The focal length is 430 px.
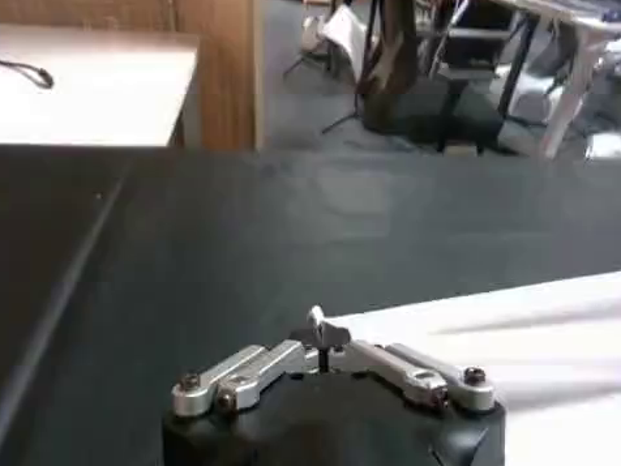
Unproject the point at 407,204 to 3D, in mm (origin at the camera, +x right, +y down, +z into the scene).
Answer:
(106, -32, 477)

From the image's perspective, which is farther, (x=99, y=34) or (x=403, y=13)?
(x=403, y=13)

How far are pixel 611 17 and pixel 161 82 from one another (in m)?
1.520

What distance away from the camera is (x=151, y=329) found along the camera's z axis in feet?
1.055

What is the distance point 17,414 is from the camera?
0.263 metres

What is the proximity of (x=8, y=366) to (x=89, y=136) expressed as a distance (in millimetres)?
380

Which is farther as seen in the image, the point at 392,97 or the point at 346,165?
the point at 392,97

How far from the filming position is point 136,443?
25.6 cm

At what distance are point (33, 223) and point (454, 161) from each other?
1.599ft

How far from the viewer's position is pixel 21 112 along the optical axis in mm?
626

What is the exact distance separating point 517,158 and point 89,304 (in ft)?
1.745

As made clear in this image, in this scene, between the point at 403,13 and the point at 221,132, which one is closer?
the point at 221,132

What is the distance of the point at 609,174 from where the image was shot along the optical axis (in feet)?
1.826

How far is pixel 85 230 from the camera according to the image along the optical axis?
1.331ft

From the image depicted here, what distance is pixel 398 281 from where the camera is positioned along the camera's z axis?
1.254 ft

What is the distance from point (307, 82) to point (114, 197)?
3085 mm

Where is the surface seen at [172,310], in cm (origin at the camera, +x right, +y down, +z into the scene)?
(-10.9, 6.1, 33.8)

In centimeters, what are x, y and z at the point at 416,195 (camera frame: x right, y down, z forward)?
(12.0, -4.3, 49.3)

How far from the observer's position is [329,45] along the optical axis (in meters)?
3.531

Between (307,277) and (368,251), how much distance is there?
6.9 centimetres

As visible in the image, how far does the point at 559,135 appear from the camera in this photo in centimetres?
185.4

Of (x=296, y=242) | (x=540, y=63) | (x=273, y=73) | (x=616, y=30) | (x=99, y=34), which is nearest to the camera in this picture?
(x=296, y=242)

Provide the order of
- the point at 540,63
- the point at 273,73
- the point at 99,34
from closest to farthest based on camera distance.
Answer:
the point at 99,34, the point at 540,63, the point at 273,73
